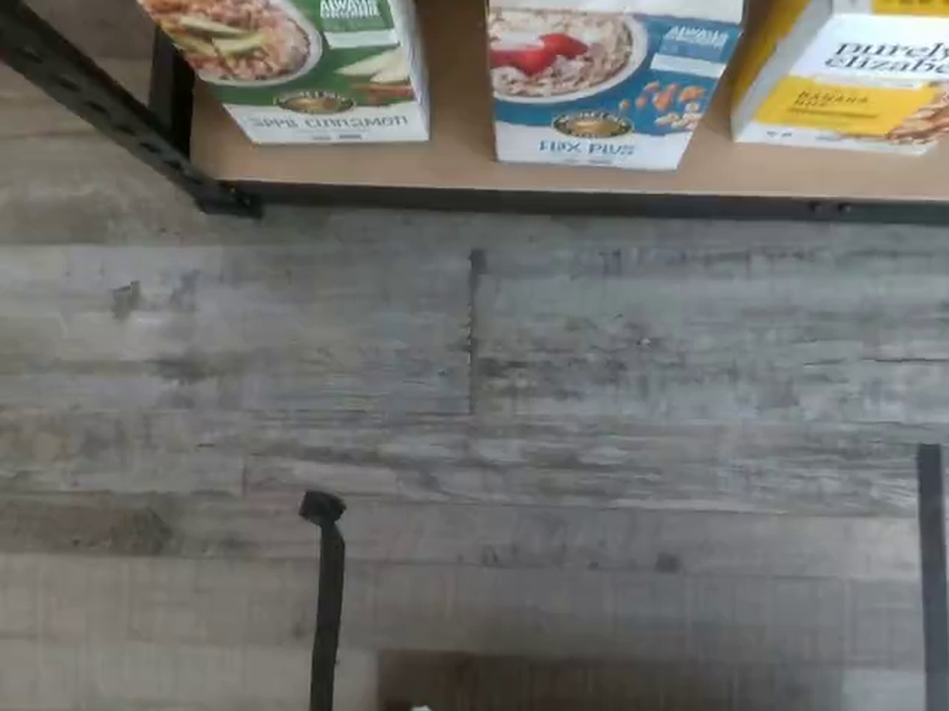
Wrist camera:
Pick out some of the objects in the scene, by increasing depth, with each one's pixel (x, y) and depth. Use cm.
- yellow cereal box: [853, 74], 49.8 cm
- blue cereal box: [619, 83], 49.9 cm
- green cereal box: [288, 71], 51.6 cm

